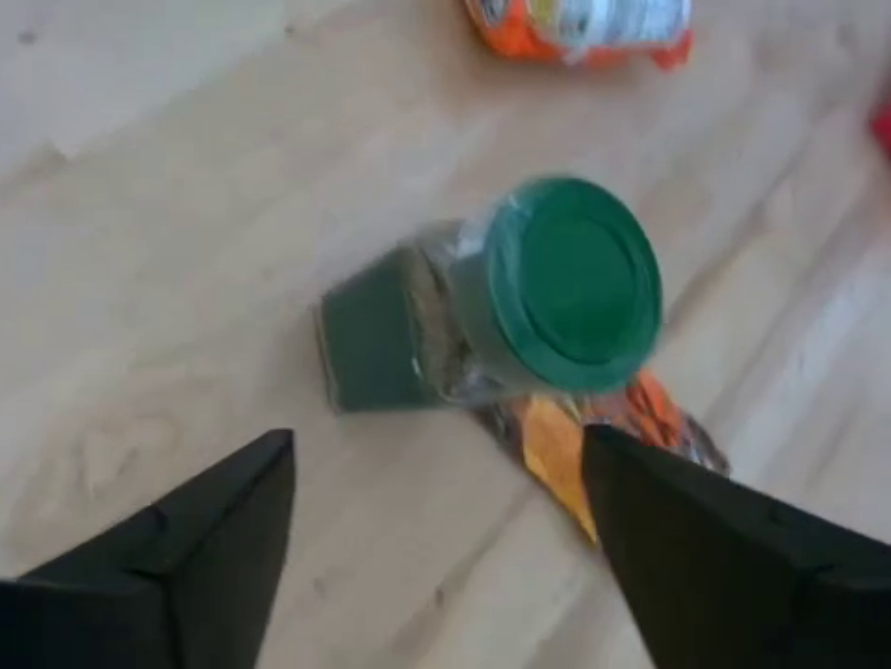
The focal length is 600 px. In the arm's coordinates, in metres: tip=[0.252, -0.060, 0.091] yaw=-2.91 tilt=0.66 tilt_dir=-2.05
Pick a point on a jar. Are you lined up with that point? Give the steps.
Jar: pixel (503, 309)
Going straight down, the gripper lands at: (274, 435)
Gap right in the picture ≈ 0.011 m
Gap up in the picture ≈ 0.024 m
Picture right, in the arm's axes = (cos(yaw), sin(yaw)) = (cos(-2.91), sin(-2.91)) = (-0.973, -0.230)
Picture up, in the arm's axes = (-sin(yaw), cos(yaw)) = (0.230, -0.973)
Move = gap right * picture right + gap up * picture up = 0.011 * (-0.973, -0.230) + 0.024 * (0.230, -0.973) = (-0.005, -0.026) m
Goal = tip + move = (0.252, -0.060) + (-0.005, -0.026) = (0.247, -0.086) m
Distance to move = sqrt((-0.005)^2 + (-0.026)^2) = 0.026 m
Lined up (within 0.02 m)? 0.026 >= 0.02, so no
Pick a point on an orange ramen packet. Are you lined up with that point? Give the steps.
Orange ramen packet: pixel (589, 34)
Going straight down, the gripper lands at: (274, 435)
Gap right in the picture ≈ 0.117 m
Gap up in the picture ≈ 0.158 m
Picture right, in the arm's axes = (cos(yaw), sin(yaw)) = (cos(-2.91), sin(-2.91)) = (-0.973, -0.230)
Picture up, in the arm's axes = (-sin(yaw), cos(yaw)) = (0.230, -0.973)
Move = gap right * picture right + gap up * picture up = 0.117 * (-0.973, -0.230) + 0.158 * (0.230, -0.973) = (-0.078, -0.181) m
Goal = tip + move = (0.252, -0.060) + (-0.078, -0.181) = (0.174, -0.241) m
Distance to move = sqrt((-0.078)^2 + (-0.181)^2) = 0.197 m
Lined up (within 0.02 m)? 0.197 >= 0.02, so no
